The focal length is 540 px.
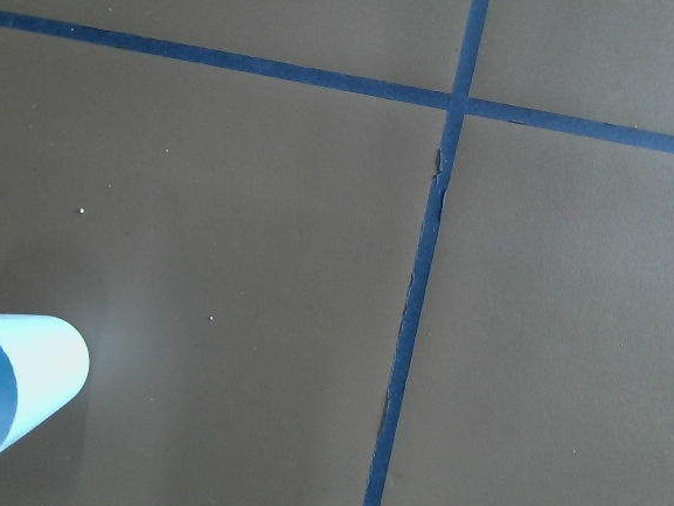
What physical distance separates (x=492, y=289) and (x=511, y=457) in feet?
0.330

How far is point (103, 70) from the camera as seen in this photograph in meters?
0.337

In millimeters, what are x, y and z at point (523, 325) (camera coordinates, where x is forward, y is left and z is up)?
(320, -111, -43)

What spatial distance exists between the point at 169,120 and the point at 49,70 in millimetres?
84

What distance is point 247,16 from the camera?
1.085ft

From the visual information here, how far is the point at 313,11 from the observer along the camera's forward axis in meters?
0.328

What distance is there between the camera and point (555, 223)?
31.9cm

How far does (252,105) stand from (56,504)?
0.278 metres

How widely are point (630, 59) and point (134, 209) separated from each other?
311mm

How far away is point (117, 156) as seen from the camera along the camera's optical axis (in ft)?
1.104

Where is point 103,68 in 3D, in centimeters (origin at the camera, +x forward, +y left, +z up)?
(33.7, 14.6, 11.5)

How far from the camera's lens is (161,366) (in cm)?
33.5

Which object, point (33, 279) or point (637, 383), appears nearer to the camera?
point (637, 383)

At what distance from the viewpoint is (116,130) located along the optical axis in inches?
13.25

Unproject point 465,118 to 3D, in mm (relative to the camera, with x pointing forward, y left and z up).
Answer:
(322, -77, 80)

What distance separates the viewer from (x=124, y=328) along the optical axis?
336 millimetres

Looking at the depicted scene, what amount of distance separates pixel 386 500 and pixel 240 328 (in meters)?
0.136

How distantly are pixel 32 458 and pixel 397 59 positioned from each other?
33.6 cm

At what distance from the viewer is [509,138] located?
1.052 feet
